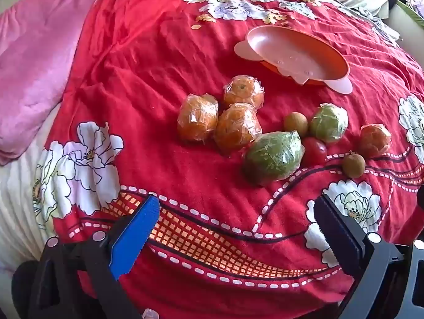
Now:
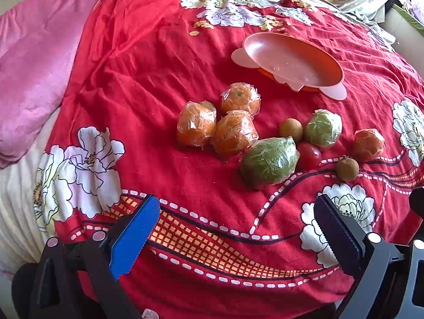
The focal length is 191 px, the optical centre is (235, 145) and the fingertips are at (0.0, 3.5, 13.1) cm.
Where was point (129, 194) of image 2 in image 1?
[128, 190]
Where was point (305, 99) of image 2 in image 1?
[310, 93]
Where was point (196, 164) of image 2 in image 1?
[198, 159]
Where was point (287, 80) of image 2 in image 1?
[291, 73]
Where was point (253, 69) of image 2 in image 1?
[256, 62]
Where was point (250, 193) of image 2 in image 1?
[253, 189]
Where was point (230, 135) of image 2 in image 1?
[233, 128]
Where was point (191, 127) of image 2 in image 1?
[192, 120]
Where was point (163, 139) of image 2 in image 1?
[163, 133]
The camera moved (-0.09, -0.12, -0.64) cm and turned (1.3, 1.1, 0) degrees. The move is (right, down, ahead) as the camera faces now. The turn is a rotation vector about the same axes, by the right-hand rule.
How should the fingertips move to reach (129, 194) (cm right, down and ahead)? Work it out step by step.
Same point in image 1: (128, 190)
Lens distortion: too large to triangulate
Depth by eye ≈ 13.7 cm
Right of the camera ≈ -8.8 cm
Down from the camera ≈ 4.1 cm
From the fingertips = (right, down, depth) - fingertips = (-8.8, 4.1, 13.7) - (0.0, 3.5, 13.1) = (-8.8, 0.6, 0.6) cm
Between the fingers? no
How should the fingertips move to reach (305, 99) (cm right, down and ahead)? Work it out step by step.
Same point in image 1: (310, 93)
Lens distortion: small
Without the rotation = (310, 93) rotated by (-1.3, -1.1, 0) degrees = (305, 98)
Disparity in y = 98 - 99 = -1 px, too small to triangulate
Depth by eye ≈ 22.5 cm
Right of the camera ≈ 8.9 cm
Down from the camera ≈ -5.8 cm
From the fingertips = (right, down, depth) - fingertips = (8.9, -5.8, 22.5) - (0.0, 3.5, 13.1) = (8.9, -9.3, 9.4) cm
Between the fingers? no
